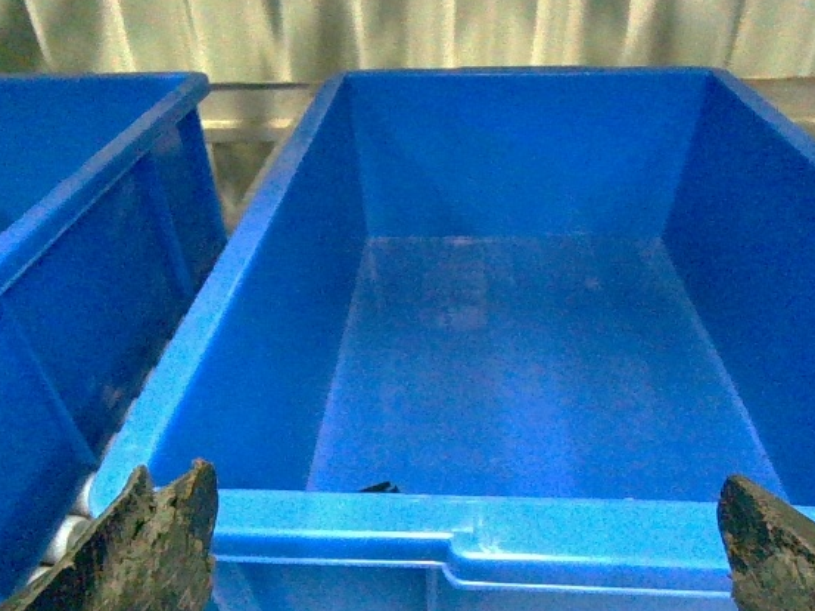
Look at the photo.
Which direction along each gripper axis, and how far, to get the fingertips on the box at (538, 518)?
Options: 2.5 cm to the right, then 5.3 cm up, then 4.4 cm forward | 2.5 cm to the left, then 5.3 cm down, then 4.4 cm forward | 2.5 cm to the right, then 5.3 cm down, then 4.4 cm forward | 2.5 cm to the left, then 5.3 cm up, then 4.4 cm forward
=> 2.5 cm to the right, then 5.3 cm down, then 4.4 cm forward
